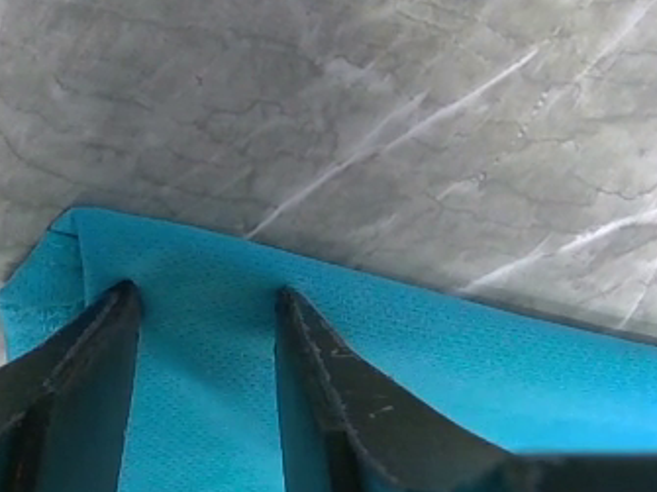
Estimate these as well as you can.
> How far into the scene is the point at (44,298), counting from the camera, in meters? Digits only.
0.142
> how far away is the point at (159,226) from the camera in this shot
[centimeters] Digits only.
14.1
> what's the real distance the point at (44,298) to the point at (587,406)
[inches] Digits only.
5.1
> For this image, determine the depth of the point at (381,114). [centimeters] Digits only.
14.2
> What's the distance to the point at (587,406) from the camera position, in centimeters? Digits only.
19.5
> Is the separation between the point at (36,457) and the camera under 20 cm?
yep
